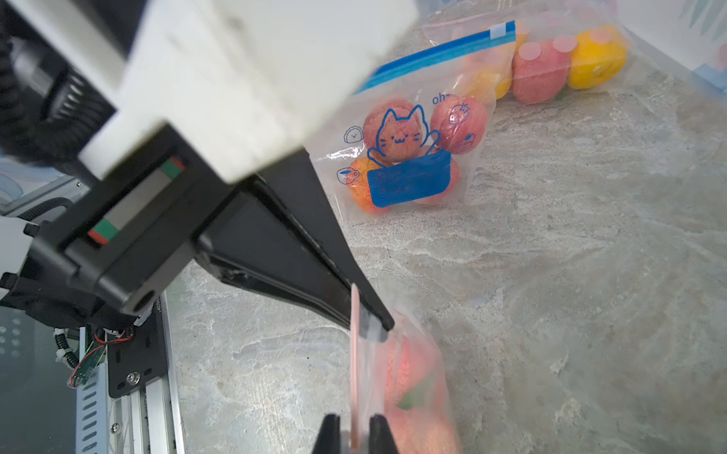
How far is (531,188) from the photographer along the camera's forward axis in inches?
15.40

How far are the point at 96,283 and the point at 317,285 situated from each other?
2.38 inches

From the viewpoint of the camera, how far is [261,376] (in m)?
0.35

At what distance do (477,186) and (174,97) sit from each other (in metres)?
0.40

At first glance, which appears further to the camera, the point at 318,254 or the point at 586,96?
the point at 586,96

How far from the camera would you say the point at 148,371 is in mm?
370

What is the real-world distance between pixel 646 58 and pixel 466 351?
0.44 m

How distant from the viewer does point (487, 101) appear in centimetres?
34.3

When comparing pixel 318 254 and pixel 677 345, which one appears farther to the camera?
pixel 677 345

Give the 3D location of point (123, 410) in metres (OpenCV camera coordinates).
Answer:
(-0.278, 0.199, 0.356)

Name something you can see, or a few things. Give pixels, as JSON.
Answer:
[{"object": "pink zipper strip", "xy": [354, 361]}]

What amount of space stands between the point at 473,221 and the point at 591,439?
222 mm

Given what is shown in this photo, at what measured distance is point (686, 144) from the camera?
0.38m

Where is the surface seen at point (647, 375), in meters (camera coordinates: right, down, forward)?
(0.256, 0.125, 0.287)

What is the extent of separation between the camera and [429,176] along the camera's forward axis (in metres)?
0.36

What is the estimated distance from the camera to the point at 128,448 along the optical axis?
33.5cm

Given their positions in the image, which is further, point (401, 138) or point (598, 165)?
point (598, 165)

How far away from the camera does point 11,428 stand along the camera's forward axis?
1.219 ft
